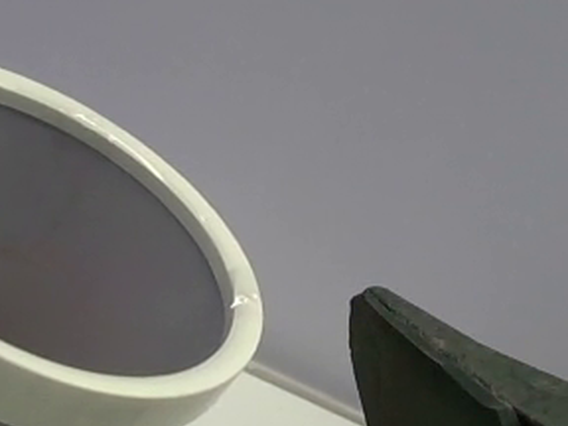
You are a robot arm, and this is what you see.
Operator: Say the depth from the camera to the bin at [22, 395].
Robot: ~27.1 centimetres
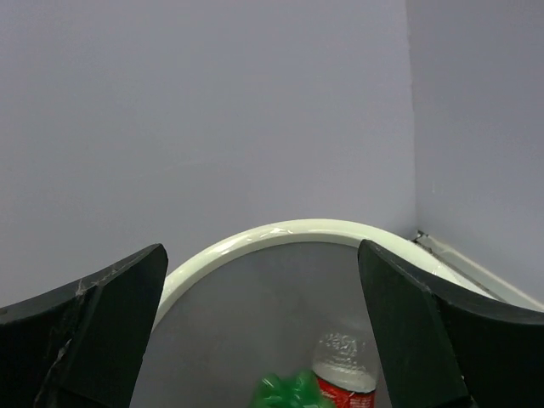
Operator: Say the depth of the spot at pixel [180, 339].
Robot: ~29.3 centimetres
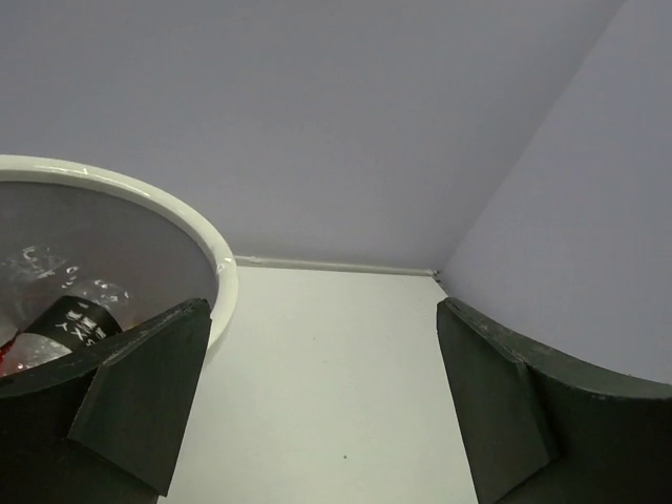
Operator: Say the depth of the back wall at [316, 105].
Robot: ~69.3 centimetres
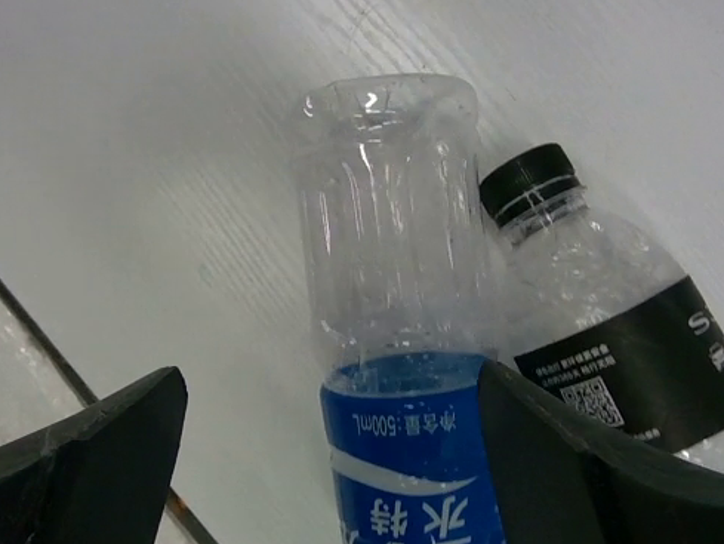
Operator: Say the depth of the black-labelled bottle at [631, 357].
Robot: ~16.7 centimetres
